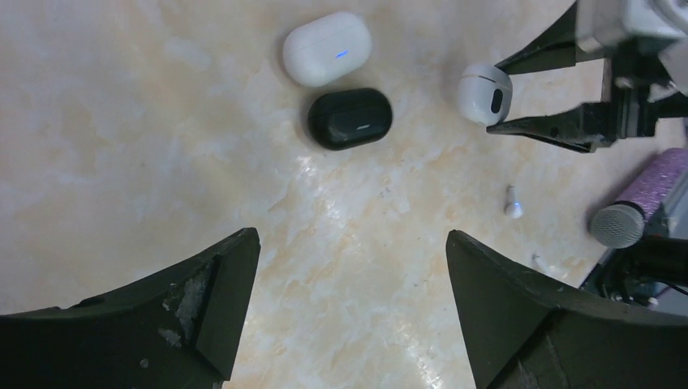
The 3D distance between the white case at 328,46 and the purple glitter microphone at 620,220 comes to 403 mm.
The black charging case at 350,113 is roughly 38 mm across.
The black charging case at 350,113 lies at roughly 239 mm from the camera.
